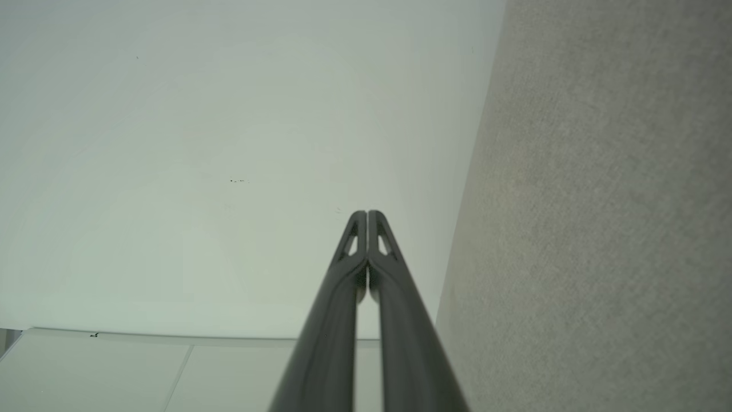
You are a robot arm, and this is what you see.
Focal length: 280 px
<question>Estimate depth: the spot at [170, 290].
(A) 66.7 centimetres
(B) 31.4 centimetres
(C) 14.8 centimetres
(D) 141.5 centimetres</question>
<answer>A</answer>
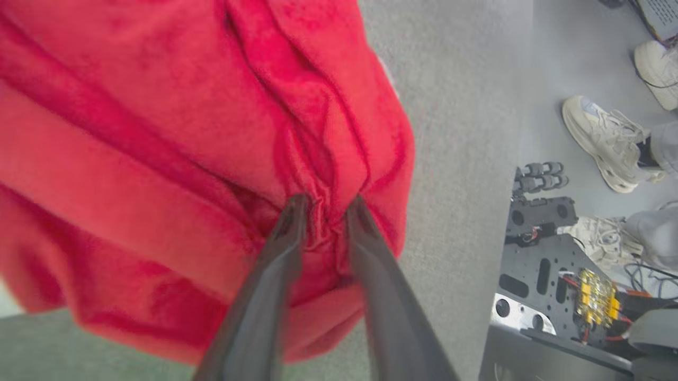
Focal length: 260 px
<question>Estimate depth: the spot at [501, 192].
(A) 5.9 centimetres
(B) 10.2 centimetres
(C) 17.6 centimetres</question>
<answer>C</answer>
